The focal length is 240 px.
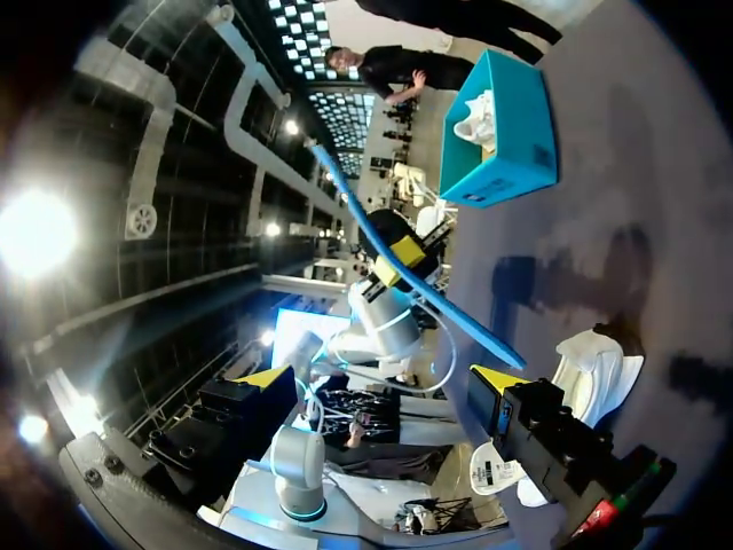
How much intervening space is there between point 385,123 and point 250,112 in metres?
3.839

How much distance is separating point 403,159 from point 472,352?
6.685m

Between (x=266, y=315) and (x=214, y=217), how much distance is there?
3.137 m

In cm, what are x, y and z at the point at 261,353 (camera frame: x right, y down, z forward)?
(-334.8, 198.1, 587.7)

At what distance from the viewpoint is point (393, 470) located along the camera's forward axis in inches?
90.73

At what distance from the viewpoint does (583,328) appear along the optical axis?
0.260m

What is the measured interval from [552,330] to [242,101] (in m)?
6.121

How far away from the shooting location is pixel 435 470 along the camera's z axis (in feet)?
7.459

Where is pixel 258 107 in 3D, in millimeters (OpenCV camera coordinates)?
(-3031, -4260, 4137)

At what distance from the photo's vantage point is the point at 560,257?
331 mm

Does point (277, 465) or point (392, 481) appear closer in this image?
point (277, 465)

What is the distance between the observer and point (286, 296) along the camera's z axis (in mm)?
6457

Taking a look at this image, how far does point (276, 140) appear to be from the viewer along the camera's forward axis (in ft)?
17.058

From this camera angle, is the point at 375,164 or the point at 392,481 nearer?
the point at 392,481

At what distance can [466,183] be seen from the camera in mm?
480

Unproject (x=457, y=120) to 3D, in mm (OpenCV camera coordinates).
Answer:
(236, -509, 612)

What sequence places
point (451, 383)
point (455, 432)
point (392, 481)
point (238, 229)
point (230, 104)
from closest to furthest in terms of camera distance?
point (451, 383)
point (455, 432)
point (392, 481)
point (230, 104)
point (238, 229)

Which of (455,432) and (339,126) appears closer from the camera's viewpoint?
(455,432)

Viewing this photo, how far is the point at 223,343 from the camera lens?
15.626ft

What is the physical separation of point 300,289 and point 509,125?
6.260 metres

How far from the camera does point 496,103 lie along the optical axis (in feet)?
0.991

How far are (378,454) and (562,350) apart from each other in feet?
9.441

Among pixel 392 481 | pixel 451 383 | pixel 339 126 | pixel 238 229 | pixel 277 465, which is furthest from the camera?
pixel 339 126
